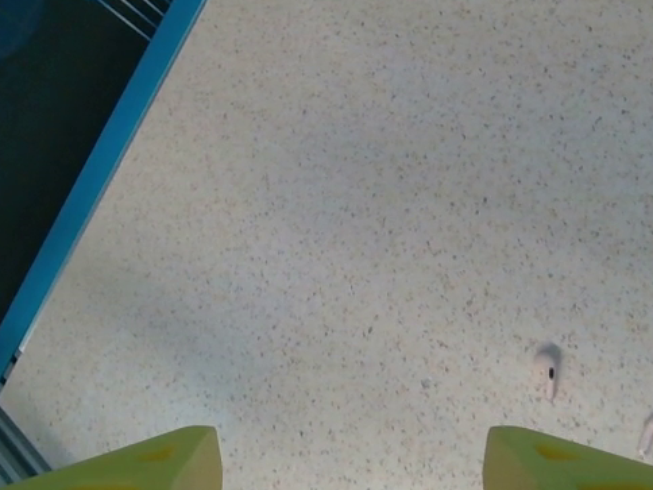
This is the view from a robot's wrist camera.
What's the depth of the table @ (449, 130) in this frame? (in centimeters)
45.5 cm
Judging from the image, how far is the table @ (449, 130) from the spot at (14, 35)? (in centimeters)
48.2 cm
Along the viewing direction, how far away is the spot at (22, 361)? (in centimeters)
63.7 cm
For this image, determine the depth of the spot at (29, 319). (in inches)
26.3 in
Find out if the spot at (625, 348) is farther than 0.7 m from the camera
nope
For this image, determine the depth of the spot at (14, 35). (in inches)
23.0 in
